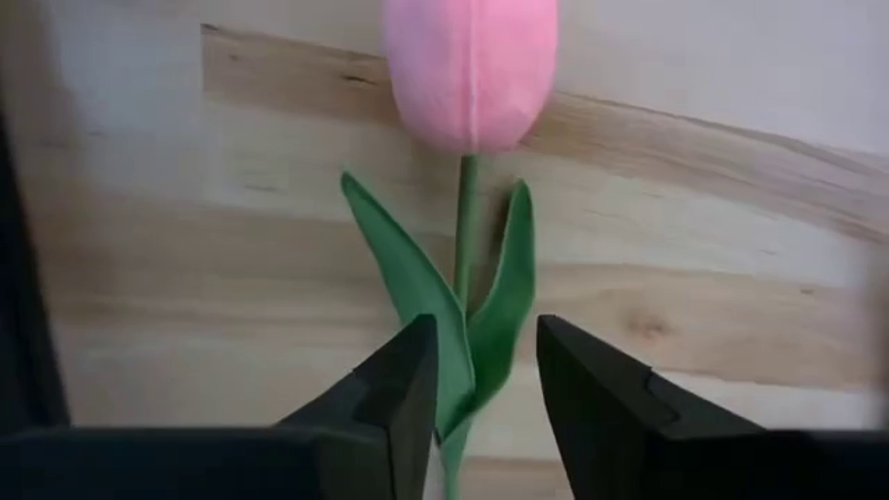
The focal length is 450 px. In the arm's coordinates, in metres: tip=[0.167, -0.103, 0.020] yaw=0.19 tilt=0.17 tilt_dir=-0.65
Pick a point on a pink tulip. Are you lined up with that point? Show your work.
Pink tulip: at (471, 70)
Spot straight below the gripper: (473, 281)
Error right in the image ~ -0.005 m
Error up in the image ~ 0.059 m
Image right, in the arm's axes = (cos(yaw), sin(yaw)) = (cos(0.19), sin(0.19)) = (0.982, 0.189)
Image up, in the arm's axes = (-sin(yaw), cos(yaw)) = (-0.189, 0.982)
Move = error right * image right + error up * image up = -0.005 * (0.982, 0.189) + 0.059 * (-0.189, 0.982) = (-0.016, 0.057) m
Target = tip + move = (0.167, -0.103) + (-0.016, 0.057) = (0.151, -0.046) m
Length of the move = sqrt((-0.016)**2 + 0.057**2) = 0.059 m
Lined up (within 0.02 m)? 0.059 >= 0.02, so no
